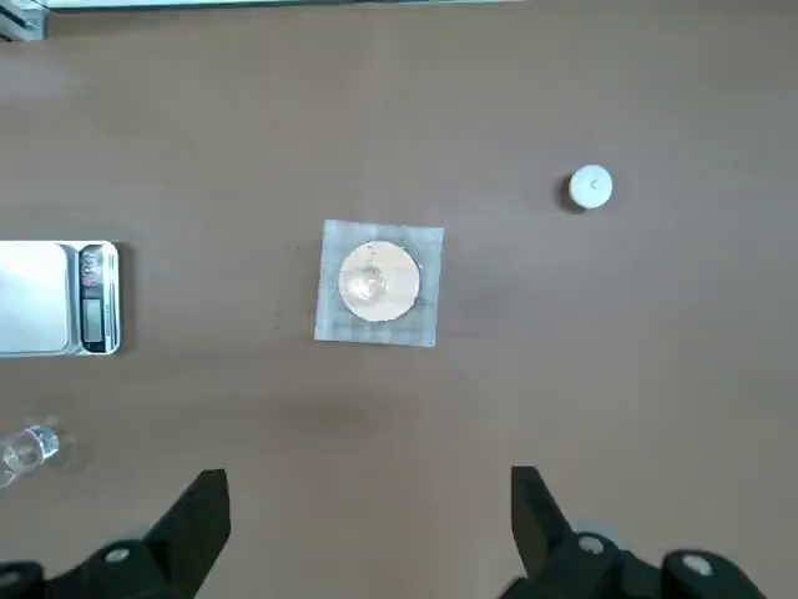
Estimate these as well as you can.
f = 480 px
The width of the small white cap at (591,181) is 54 mm.
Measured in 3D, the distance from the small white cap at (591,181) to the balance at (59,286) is 675 mm.
